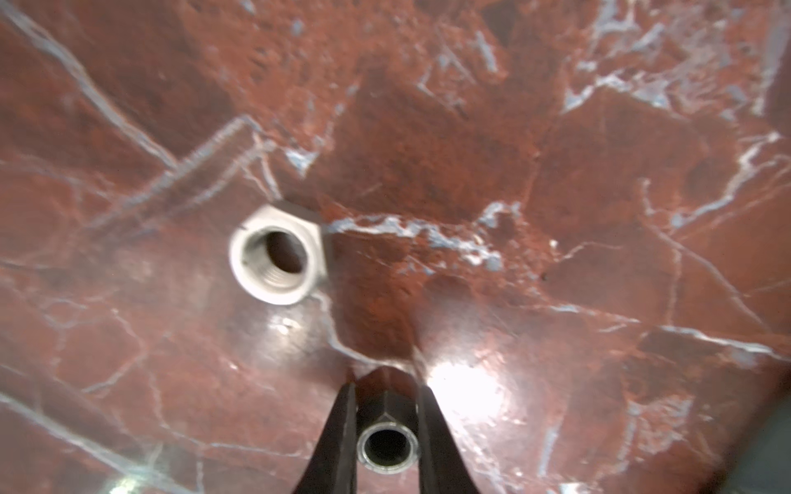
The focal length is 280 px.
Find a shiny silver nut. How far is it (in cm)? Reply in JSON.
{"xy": [276, 251], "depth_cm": 8.3}
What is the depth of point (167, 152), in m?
0.075
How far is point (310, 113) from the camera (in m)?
0.073
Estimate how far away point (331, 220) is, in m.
0.081
